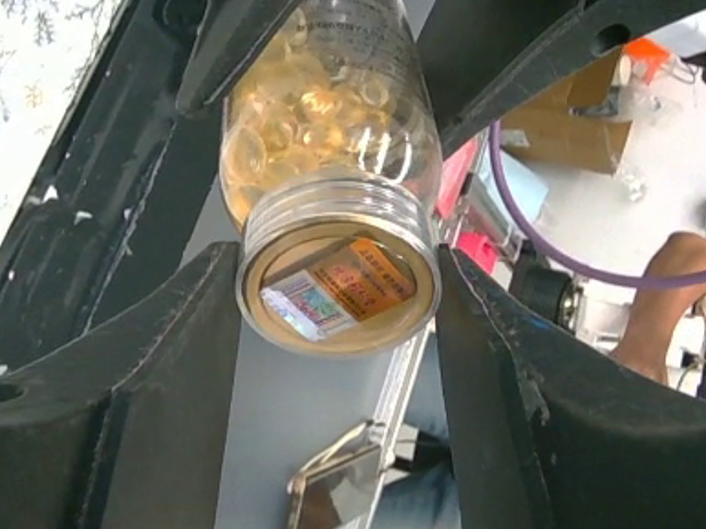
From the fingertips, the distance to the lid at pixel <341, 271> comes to 1.6 centimetres.
